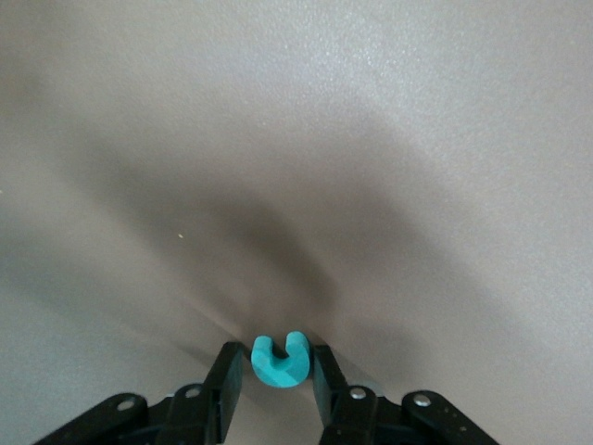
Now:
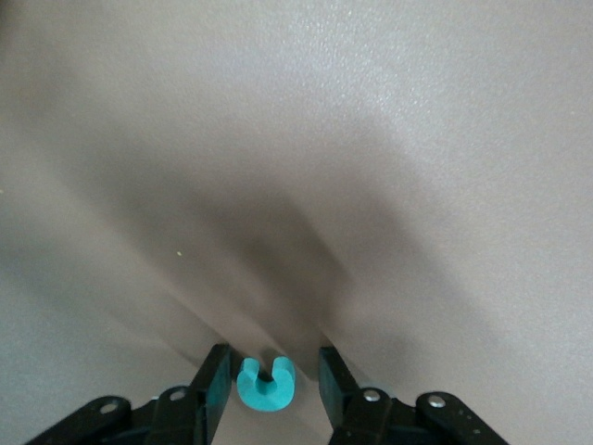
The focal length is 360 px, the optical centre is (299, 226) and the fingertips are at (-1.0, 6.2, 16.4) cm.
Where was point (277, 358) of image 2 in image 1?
[290, 333]
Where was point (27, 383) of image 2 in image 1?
[49, 380]
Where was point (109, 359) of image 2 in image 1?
[124, 353]
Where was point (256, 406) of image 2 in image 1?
[272, 383]
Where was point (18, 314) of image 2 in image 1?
[32, 313]
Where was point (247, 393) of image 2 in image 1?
[263, 370]
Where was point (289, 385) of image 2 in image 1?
[304, 358]
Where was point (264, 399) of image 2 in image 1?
[280, 374]
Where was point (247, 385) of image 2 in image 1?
[262, 362]
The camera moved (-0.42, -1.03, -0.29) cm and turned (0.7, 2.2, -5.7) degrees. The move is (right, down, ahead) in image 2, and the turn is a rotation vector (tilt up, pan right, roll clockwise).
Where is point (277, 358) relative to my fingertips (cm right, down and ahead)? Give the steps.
In image 1: (290, 333)
Lens distortion: small
With the camera's turn undone = (290, 333) rotated by (-0.7, -2.2, 5.7) degrees = (265, 336)
Disparity in y = 336 - 358 = -22 px
Pixels from centre = 336 - 226 = 110 px
Depth = (focal length * move down - pixels from centre * move ahead) / disparity = (360 * (-1.03) - 110 * (-0.29)) / (-22) = (-370.8 - (-31.9)) / (-22) = -338.9 / (-22) = 15.4 cm
Right of the camera = (x - centre x) * depth / focal length = (277 - 299) * 15.4 / 360 = -0.9 cm
Down from the camera = (y - centre y) * depth / focal length = (358 - 226) * 15.4 / 360 = 5.6 cm
From the fingertips = (right, down, depth) - fingertips = (-0.9, 5.6, 15.4) - (-1.0, 6.2, 16.4) = (0.1, -0.6, -1.0) cm
If I closed now, would that point be between the fingertips? yes
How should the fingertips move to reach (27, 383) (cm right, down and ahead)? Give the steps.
In image 1: (49, 380)
Lens distortion: small
With the camera's turn undone = (49, 380) rotated by (-0.7, -2.2, 5.7) degrees = (12, 363)
Disparity in y = 363 - 383 = -20 px
Pixels from centre = 363 - 226 = 137 px
Depth = (focal length * move down - pixels from centre * move ahead) / disparity = (360 * (-1.03) - 137 * (-0.29)) / (-20) = (-370.8 - (-39.73)) / (-20) = -331.07 / (-20) = 16.6 cm
Right of the camera ≈ -12.7 cm
Down from the camera ≈ 7.3 cm
From the fingertips = (right, down, depth) - fingertips = (-12.7, 7.3, 16.6) - (-1.0, 6.2, 16.4) = (-11.7, 1.1, 0.2) cm
If I closed now, would that point be between the fingertips? no
